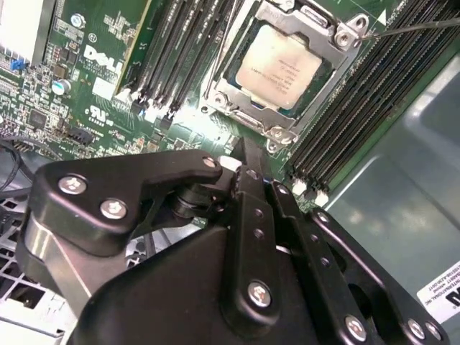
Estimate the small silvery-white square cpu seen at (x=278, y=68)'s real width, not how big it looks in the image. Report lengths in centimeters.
I'd estimate 4.4 centimeters.
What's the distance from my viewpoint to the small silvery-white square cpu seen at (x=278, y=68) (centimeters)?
The camera is 17.7 centimeters from the small silvery-white square cpu seen at (x=278, y=68).
